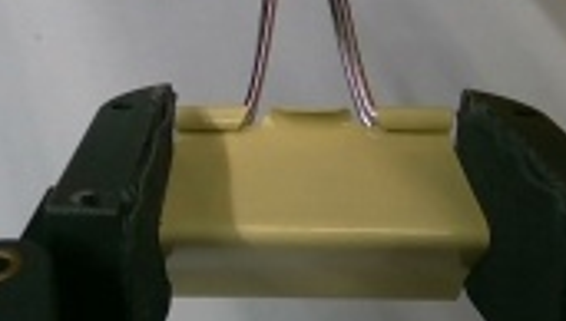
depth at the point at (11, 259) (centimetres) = 6
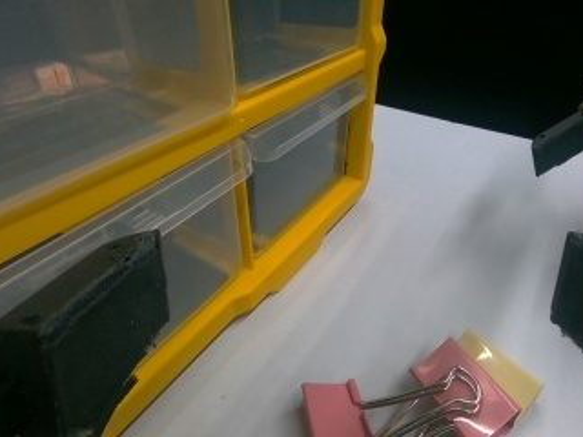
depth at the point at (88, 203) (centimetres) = 13
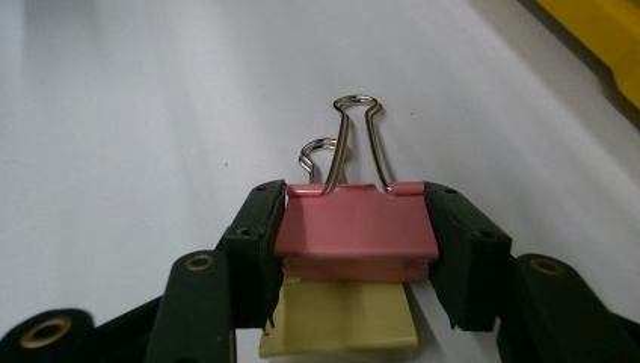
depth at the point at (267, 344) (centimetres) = 7
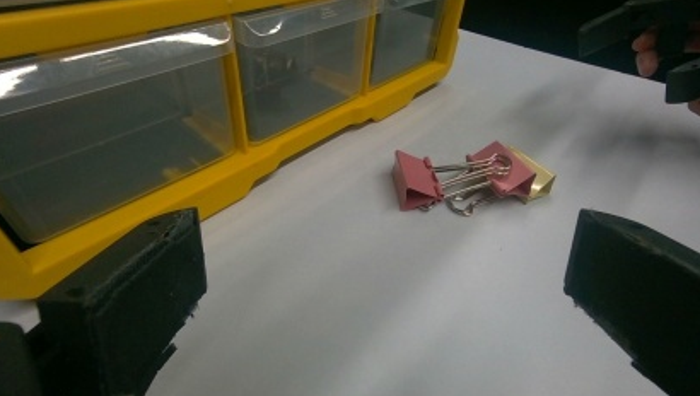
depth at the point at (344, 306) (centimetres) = 19
